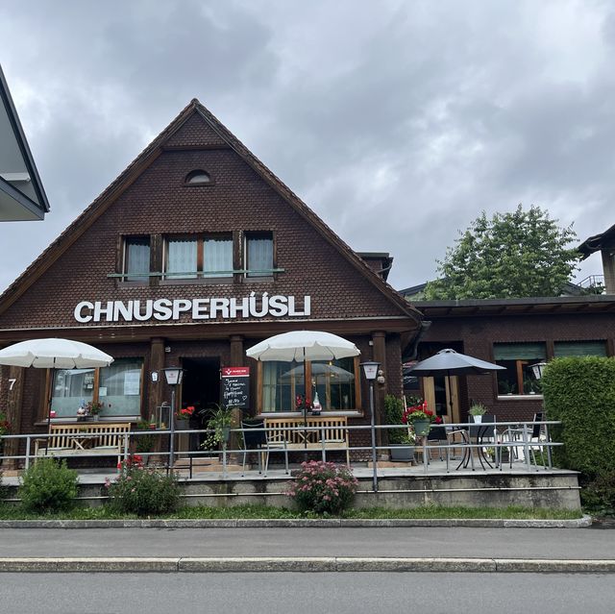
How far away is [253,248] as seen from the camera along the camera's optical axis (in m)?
15.3

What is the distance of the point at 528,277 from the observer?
36.0 metres

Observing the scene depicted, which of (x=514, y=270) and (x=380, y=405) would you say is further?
(x=514, y=270)

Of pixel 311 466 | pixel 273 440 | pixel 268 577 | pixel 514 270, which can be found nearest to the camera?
pixel 268 577

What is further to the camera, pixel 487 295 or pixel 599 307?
pixel 487 295

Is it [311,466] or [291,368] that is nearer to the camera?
[311,466]

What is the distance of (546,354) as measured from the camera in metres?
18.7

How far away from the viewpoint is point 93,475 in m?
12.6

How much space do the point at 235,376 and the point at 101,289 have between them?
3.91 meters

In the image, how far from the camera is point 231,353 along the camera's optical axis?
46.9 feet

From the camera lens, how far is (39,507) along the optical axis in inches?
398

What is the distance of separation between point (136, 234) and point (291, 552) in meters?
9.81

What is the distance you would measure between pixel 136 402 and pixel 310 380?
13.4 feet

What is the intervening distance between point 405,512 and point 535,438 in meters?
5.29

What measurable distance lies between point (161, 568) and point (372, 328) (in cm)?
787

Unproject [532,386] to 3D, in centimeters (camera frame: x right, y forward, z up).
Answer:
(672, 1859, -238)

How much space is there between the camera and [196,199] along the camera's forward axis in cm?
1541

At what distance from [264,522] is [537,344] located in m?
12.3

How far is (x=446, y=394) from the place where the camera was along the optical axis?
1942 centimetres

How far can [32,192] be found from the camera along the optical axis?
466 centimetres

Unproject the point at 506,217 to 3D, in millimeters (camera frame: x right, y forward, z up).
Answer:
(12240, 38281, 5486)

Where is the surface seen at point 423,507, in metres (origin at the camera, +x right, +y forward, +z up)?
(1.89, 10.16, -3.27)

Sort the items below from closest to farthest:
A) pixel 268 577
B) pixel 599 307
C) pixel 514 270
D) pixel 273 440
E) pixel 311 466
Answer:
pixel 268 577
pixel 311 466
pixel 273 440
pixel 599 307
pixel 514 270
